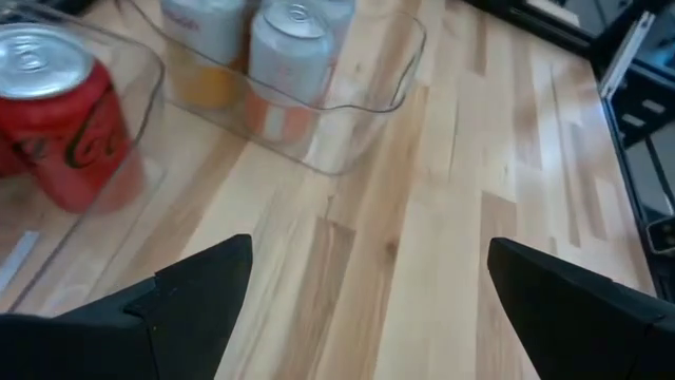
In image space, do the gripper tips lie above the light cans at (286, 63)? No.
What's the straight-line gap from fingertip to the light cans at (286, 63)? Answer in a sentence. The light cans at (286, 63) is located 20.8 cm from the end effector's fingertips.
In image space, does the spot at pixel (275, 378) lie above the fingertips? No.
